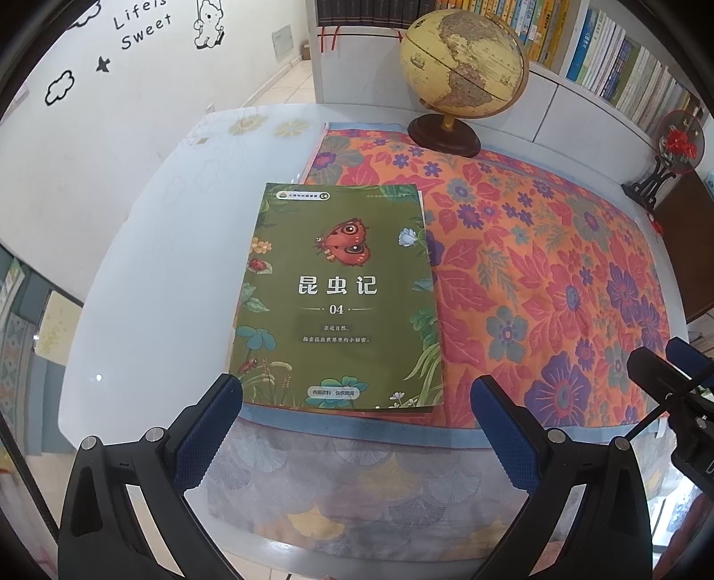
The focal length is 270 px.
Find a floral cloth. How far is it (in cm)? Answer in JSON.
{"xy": [546, 284], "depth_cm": 29.1}
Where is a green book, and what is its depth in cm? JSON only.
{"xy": [335, 321], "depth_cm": 21.8}
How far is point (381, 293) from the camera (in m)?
0.226
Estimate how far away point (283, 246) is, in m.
0.243
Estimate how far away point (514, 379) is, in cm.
24.7
